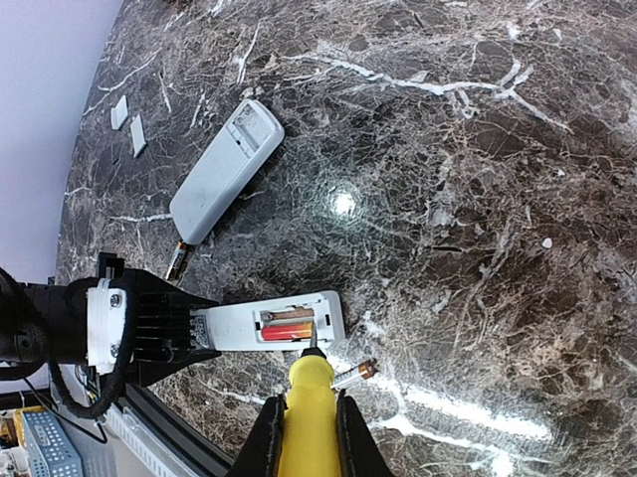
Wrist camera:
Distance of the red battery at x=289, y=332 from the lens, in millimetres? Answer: 217 millimetres
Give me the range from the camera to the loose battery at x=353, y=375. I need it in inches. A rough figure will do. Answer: 8 inches
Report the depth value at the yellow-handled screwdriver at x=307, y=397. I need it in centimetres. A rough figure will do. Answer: 10 centimetres
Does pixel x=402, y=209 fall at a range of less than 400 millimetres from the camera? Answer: yes
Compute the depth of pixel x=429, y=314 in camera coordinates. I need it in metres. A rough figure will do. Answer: 0.19 metres
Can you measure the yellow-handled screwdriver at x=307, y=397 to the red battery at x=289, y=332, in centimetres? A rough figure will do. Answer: 12 centimetres
